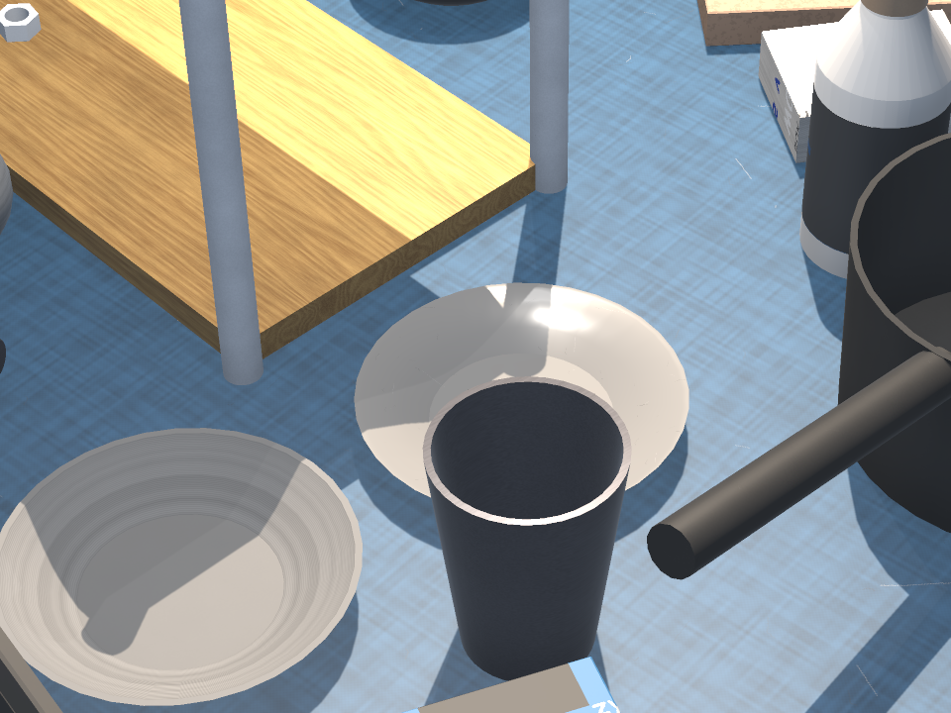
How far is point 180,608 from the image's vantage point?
1.02 m

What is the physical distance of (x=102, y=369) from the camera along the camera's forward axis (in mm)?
1130

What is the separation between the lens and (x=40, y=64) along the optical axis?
1271 mm

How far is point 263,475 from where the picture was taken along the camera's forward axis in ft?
3.47

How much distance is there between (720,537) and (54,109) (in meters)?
0.50

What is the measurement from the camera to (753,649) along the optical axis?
1005mm

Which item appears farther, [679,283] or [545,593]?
[679,283]

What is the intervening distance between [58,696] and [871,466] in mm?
352

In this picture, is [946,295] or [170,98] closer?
[946,295]

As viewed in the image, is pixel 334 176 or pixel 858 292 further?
pixel 334 176

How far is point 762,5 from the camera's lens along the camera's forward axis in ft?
4.22

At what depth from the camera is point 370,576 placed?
1037 millimetres

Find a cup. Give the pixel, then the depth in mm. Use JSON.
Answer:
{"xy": [527, 471], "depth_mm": 996}

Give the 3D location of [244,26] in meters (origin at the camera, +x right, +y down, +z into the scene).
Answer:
(-0.119, -0.170, 1.292)

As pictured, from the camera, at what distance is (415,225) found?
1.18 meters

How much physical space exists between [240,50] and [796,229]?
0.985 feet

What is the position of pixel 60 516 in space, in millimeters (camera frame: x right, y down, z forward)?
(-172, 66, 1044)

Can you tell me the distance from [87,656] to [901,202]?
39.9 cm
